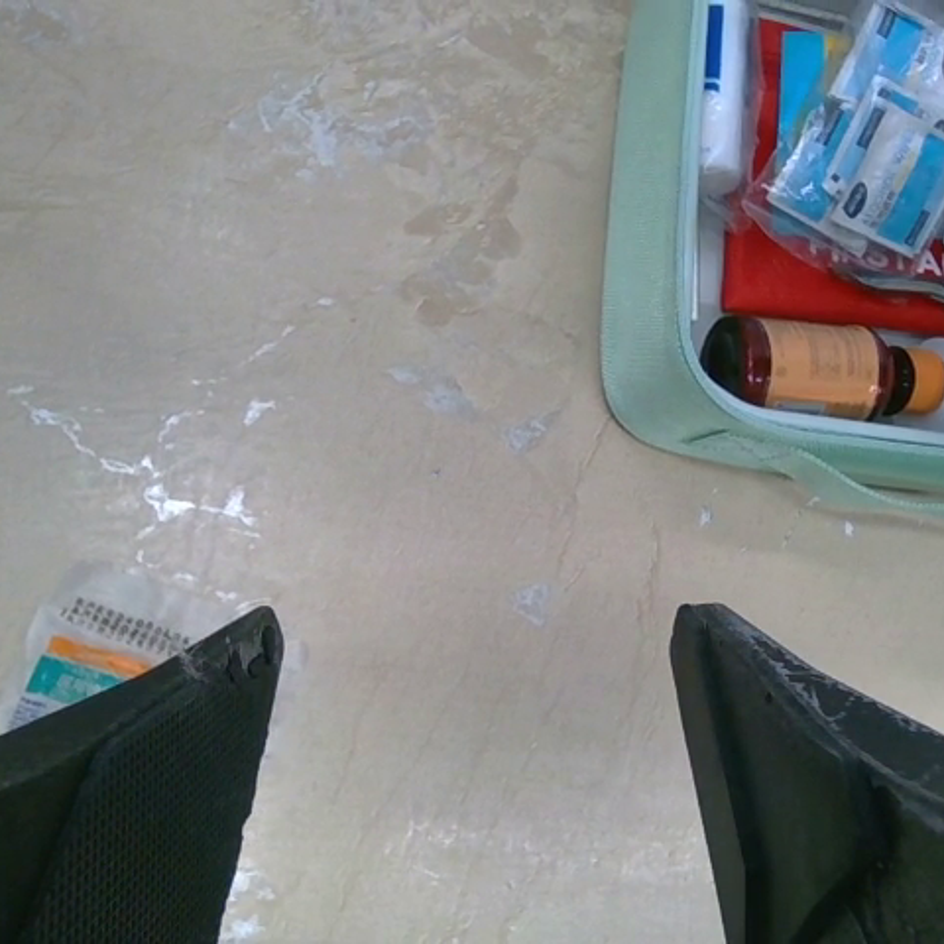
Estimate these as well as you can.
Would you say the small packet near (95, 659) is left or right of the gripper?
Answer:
Left, that's it.
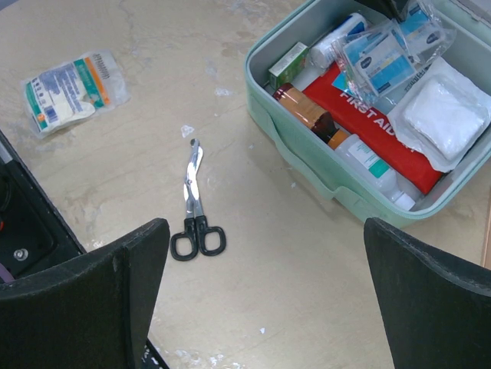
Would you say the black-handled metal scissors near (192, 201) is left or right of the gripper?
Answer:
Left, that's it.
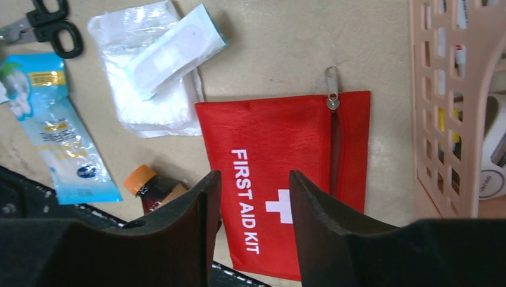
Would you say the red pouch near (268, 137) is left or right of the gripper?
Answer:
Right, that's it.
